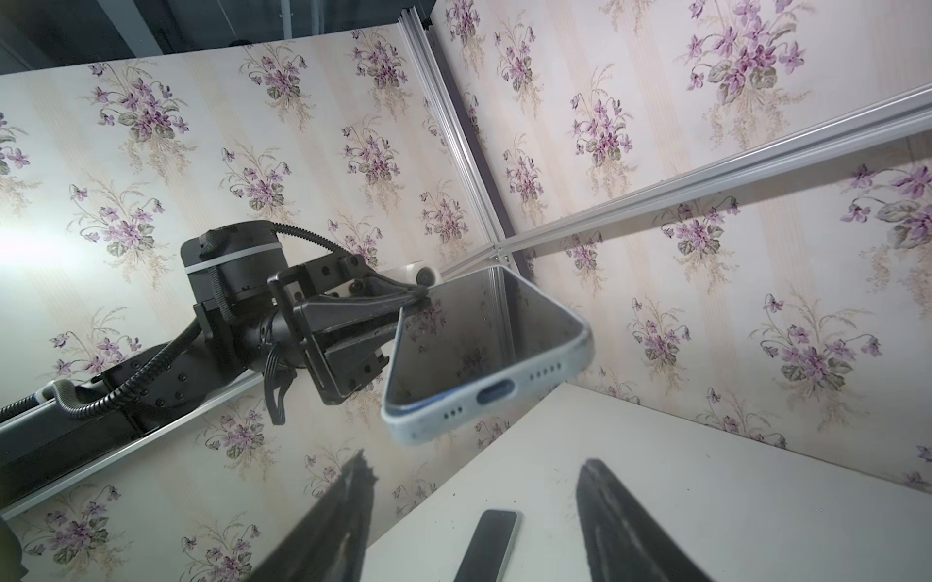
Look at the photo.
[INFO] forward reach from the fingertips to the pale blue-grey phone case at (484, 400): 1.1 cm
